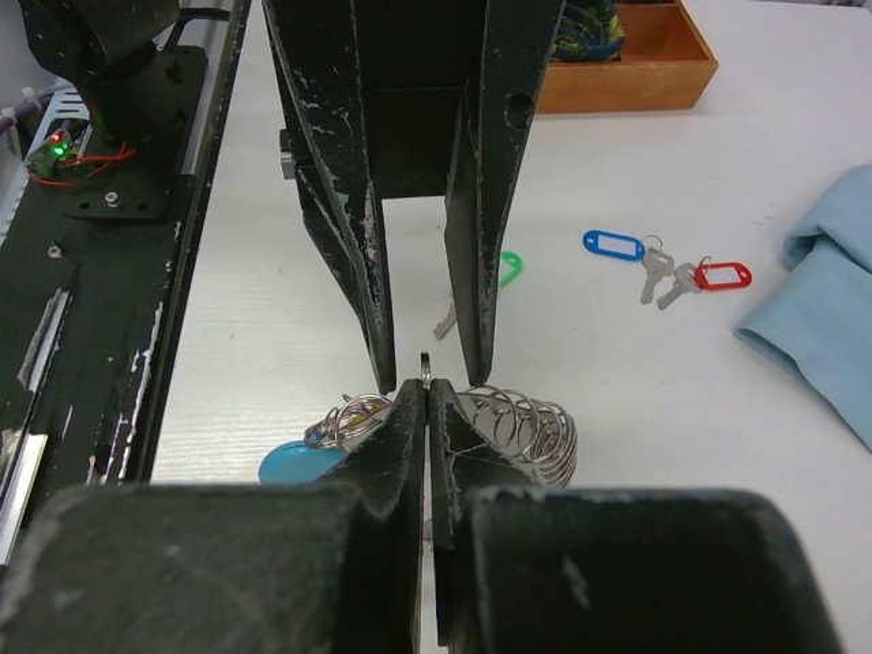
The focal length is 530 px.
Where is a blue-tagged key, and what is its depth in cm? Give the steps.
Position in the image: (606, 244)
Endpoints: (582, 238), (643, 251)
Span in the image = sqrt((643 - 582)^2 + (251 - 238)^2) = 62 px
Real span ≈ 4.9 cm
Depth = focal length * real span / span in the image = 530 * 4.9 / 62 = 41.9 cm
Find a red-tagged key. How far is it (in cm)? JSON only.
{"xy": [728, 275], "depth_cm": 40.5}
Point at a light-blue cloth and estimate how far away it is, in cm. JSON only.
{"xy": [812, 326], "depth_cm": 35.4}
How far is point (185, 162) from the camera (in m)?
0.414
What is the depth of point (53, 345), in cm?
33.0
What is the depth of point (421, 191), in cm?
19.3
